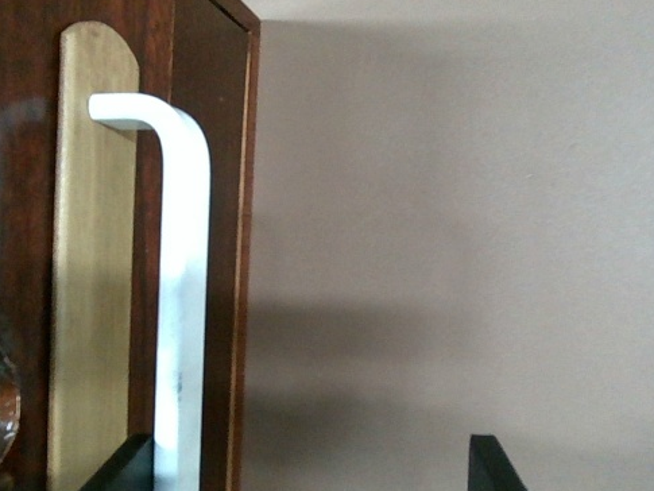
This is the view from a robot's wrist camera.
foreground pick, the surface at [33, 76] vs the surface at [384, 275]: The surface at [33, 76].
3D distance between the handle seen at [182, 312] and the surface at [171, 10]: 10.1 cm.
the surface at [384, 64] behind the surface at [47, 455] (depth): 14.9 cm.
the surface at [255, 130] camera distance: 30.6 cm.
